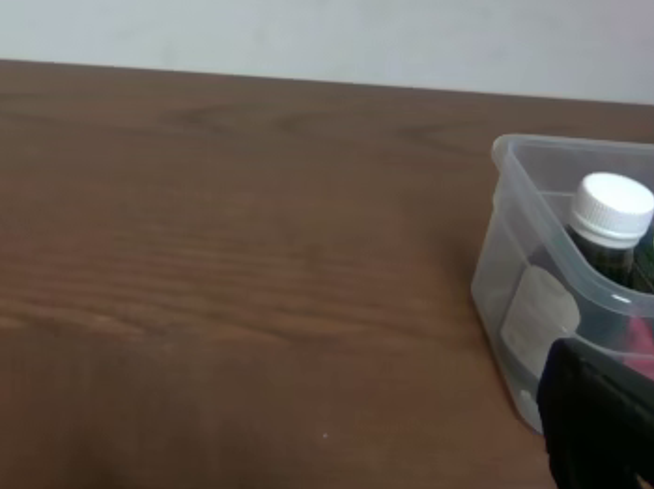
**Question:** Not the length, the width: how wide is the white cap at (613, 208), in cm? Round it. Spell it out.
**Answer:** Three centimetres

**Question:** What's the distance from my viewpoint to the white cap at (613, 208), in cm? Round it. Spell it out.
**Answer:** Twenty-five centimetres

